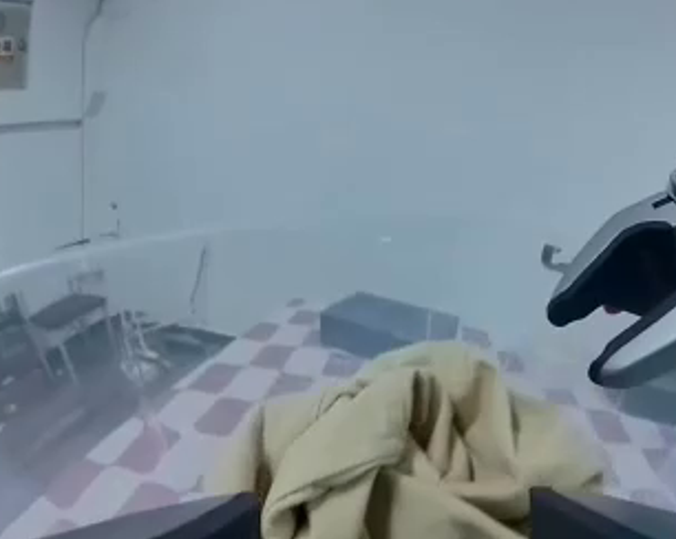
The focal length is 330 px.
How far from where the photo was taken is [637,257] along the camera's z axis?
0.545 ft

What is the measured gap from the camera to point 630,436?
369mm

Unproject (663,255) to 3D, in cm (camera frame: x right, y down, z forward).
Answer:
(20.6, -1.9, 15.6)

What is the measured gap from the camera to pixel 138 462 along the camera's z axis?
1.196 feet

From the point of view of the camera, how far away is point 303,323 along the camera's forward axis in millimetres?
751

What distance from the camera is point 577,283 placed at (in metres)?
0.178

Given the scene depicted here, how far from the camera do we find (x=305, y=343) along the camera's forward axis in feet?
2.184

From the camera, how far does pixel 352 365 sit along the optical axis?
0.587 metres

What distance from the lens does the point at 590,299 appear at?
17.9 centimetres

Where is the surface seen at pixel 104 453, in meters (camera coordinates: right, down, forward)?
(-0.328, 0.232, 0.375)

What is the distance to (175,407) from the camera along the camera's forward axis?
1.551 feet

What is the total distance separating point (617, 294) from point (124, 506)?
52.2 cm

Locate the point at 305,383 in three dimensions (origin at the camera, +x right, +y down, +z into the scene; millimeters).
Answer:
(-57, 187, 536)

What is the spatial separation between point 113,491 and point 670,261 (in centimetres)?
58.4
